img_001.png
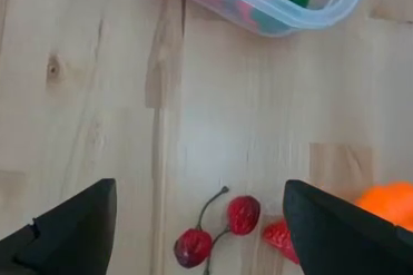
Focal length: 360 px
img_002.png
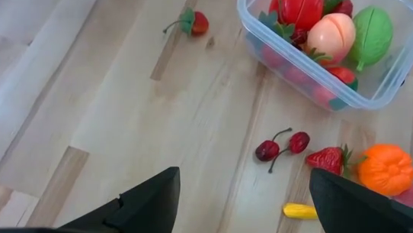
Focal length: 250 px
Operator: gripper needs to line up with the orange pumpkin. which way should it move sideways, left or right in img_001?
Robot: right
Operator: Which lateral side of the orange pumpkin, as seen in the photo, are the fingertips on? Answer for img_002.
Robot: left
